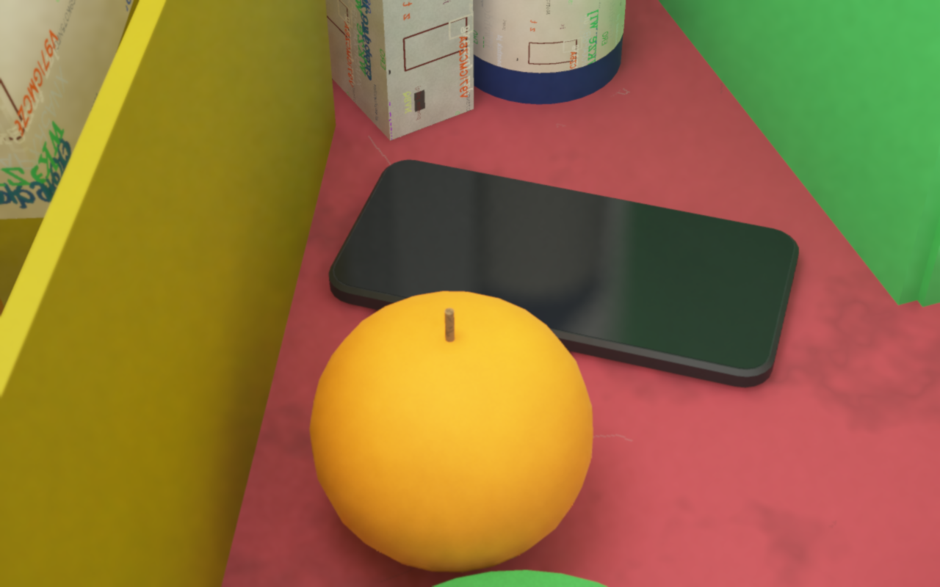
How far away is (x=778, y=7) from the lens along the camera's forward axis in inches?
21.55

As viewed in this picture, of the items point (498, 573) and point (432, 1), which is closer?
point (498, 573)

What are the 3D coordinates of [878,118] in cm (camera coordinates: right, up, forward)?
(13.2, 5.7, 49.9)

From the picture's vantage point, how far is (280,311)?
500 millimetres

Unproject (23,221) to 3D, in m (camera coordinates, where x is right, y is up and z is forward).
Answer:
(-0.157, 0.025, 0.544)

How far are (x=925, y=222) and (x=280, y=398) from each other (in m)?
0.212

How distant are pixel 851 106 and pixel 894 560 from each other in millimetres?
157

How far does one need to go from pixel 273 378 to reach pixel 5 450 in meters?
0.231

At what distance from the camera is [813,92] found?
537mm

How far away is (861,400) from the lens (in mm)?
485

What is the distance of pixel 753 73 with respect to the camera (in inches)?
22.75

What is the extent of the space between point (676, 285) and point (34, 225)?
225mm

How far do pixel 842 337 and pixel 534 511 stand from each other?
15.2 cm

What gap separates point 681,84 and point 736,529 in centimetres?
21.7

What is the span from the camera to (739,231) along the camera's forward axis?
530mm

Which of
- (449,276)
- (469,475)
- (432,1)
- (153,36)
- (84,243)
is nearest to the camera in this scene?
(84,243)

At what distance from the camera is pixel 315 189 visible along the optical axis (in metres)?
0.551

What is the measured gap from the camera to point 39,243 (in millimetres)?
286

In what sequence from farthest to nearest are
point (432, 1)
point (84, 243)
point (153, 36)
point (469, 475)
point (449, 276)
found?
point (432, 1)
point (449, 276)
point (469, 475)
point (153, 36)
point (84, 243)

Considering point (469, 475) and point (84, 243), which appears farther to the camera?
point (469, 475)

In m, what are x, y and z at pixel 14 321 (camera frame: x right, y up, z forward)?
(-0.080, -0.005, 0.271)

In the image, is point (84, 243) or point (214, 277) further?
point (214, 277)

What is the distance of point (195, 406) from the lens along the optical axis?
1.291 feet
